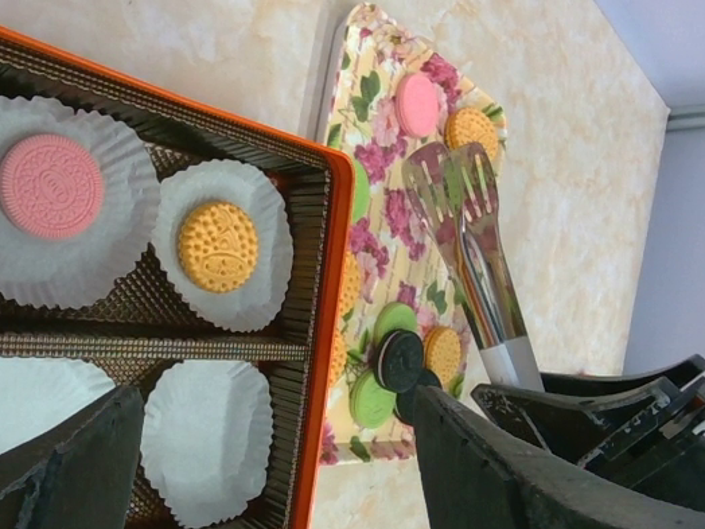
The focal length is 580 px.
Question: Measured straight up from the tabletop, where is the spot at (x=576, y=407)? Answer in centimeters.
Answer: ~14.3cm

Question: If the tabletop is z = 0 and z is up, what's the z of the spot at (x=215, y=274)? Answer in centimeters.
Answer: ~1.8cm

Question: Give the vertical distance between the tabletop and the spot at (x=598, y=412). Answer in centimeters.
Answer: ~15.6cm

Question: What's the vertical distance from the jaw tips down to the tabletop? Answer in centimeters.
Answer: ~16.0cm

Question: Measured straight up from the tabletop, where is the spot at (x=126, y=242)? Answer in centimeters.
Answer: ~1.8cm

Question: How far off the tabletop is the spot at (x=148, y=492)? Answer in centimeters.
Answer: ~1.8cm

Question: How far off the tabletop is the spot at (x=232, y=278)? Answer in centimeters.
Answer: ~1.8cm

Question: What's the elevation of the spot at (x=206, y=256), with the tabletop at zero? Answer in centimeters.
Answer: ~1.7cm

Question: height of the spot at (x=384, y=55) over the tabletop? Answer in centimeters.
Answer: ~0.0cm

